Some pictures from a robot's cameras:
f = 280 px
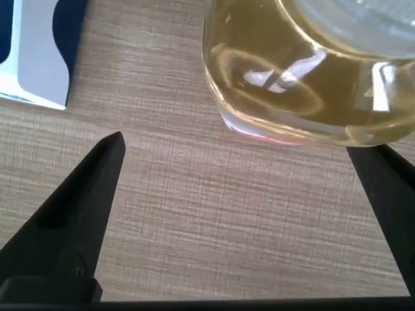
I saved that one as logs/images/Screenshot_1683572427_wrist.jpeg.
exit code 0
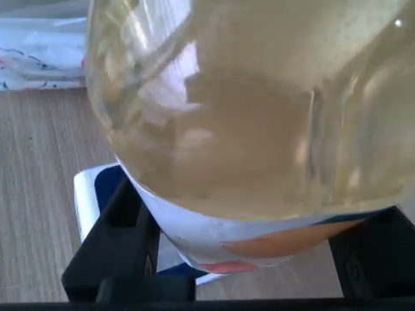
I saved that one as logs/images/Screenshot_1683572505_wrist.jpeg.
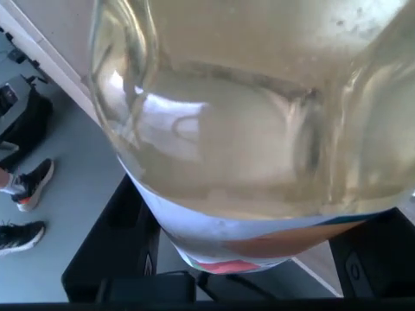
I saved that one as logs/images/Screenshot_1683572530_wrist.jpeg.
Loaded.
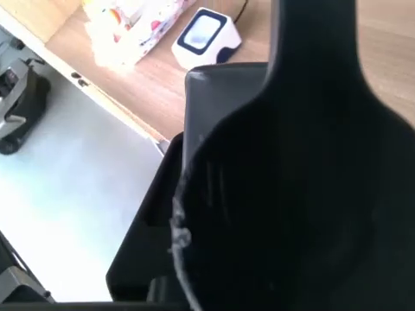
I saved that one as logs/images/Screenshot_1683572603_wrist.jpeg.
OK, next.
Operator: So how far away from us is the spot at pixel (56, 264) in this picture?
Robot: approximately 57.0 inches
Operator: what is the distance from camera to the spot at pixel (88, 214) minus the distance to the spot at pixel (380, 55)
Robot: approximately 41.7 inches
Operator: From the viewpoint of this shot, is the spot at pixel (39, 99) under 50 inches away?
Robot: no
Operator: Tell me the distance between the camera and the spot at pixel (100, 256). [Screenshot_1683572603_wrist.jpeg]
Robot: approximately 54.2 inches
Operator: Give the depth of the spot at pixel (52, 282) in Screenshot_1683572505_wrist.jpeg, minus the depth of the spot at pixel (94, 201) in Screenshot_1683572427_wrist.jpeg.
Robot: 4.2 inches
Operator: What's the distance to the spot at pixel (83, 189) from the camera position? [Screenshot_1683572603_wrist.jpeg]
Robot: approximately 63.0 inches
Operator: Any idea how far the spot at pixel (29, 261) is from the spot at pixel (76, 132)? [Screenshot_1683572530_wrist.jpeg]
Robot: approximately 29.4 inches
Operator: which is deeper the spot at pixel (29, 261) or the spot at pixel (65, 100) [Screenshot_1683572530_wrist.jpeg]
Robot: the spot at pixel (65, 100)
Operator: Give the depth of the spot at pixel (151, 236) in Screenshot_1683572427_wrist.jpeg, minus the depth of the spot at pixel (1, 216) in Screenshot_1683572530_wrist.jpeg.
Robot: -50.6 inches
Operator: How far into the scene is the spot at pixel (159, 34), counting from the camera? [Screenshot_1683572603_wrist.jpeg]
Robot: approximately 26.3 inches
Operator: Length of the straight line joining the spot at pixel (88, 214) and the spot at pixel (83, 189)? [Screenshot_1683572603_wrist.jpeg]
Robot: approximately 6.5 inches
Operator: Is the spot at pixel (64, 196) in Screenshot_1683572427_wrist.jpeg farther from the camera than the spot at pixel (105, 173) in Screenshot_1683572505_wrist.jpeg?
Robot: no
